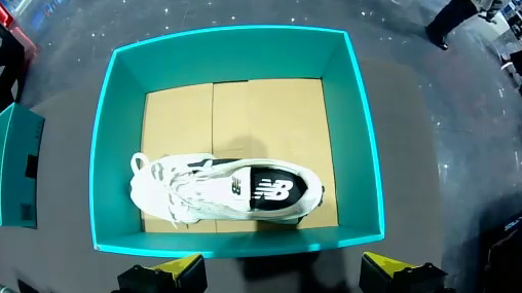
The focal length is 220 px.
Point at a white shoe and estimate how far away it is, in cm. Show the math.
Position in the image: (228, 190)
Edges: (227, 159), (227, 220)
Size in the image = 220 - 159 = 61 px
Actual size: about 7.6 cm
Distance = focal length * actual size / size in the image = 220 * 7.6 / 61 = 27.4 cm
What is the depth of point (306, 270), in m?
0.358
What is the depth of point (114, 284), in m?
0.307
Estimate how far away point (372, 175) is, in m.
0.249
